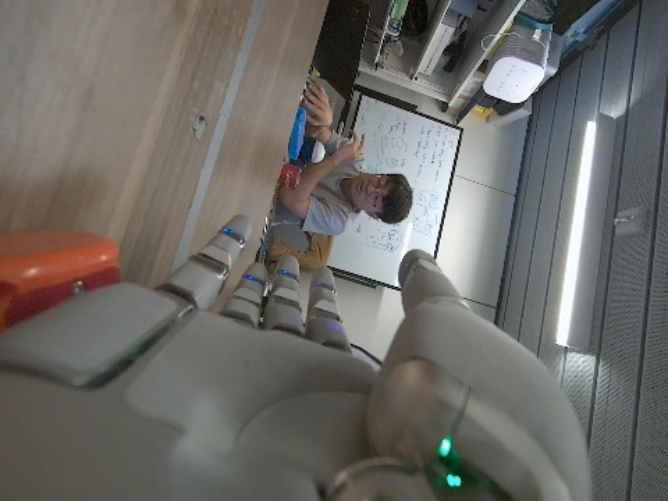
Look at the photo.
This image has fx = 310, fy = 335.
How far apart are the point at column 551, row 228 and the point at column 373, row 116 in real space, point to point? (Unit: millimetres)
Approximately 1381 millimetres.
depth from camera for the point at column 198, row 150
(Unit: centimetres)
Approximately 22.5 centimetres.
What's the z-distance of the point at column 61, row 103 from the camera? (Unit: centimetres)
Approximately 11.6 centimetres.
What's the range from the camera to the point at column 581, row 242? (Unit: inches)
Approximately 61.7 inches.
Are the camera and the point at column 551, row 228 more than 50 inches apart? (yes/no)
Yes.
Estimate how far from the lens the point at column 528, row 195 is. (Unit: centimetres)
Approximately 227.1 centimetres.
